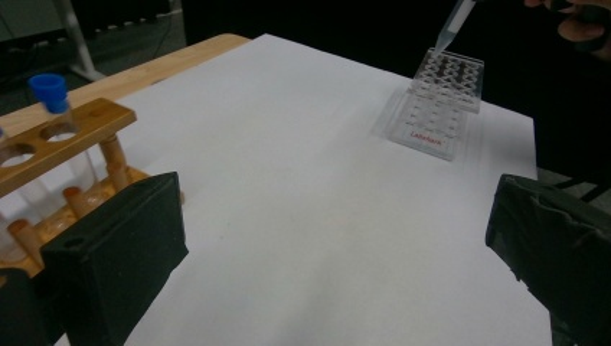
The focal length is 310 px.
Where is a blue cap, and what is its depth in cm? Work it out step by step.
Pixel: (48, 82)
Opposite edges: (45, 74), (53, 112)
Apparent size = √((53 - 45)² + (112 - 74)²) = 39 px
True size ≈ 2.2 cm
Depth = focal length × true size / apparent size = 310 × 2.2 / 39 = 17.5 cm
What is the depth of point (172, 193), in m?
0.083
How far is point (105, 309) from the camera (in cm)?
6.1
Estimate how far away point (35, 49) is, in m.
1.730
